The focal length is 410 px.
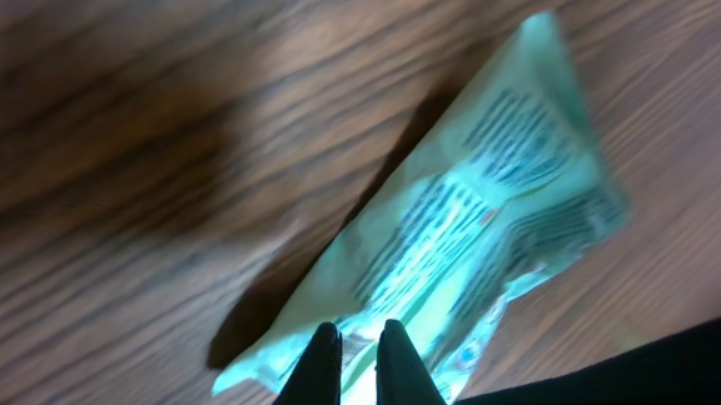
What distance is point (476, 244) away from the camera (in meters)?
0.116

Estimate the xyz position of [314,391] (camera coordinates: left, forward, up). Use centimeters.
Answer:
(0.7, 6.4, -3.0)

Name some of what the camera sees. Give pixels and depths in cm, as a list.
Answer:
- packet (490, 211): 11.1 cm

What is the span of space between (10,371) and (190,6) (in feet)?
0.309

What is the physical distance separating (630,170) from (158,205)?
18.5 cm

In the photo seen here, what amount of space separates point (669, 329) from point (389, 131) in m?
0.255

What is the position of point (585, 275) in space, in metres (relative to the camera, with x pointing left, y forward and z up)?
(-0.106, 0.192, -0.034)

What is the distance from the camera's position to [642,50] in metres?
0.153

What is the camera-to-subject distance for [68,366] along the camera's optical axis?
99 mm

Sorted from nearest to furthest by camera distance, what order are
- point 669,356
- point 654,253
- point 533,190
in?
point 669,356 → point 533,190 → point 654,253

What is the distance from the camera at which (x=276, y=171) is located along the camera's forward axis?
106 millimetres

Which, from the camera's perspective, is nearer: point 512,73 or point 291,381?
point 291,381

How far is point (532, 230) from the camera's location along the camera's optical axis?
121mm

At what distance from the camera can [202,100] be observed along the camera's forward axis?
0.300 ft

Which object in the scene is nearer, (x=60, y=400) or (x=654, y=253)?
(x=60, y=400)

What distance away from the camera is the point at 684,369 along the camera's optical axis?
0.084 metres

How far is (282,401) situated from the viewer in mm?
62
